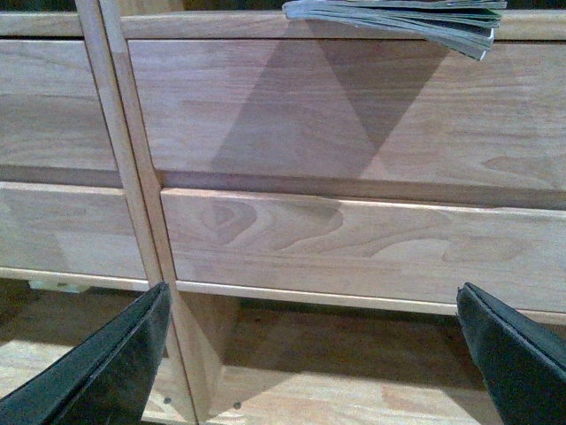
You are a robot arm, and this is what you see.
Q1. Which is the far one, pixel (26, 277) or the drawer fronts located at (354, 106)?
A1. Pixel (26, 277) is further.

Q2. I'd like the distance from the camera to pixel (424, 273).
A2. Maybe 16.3 inches.

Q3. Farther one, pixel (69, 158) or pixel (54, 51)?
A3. It would be pixel (69, 158).

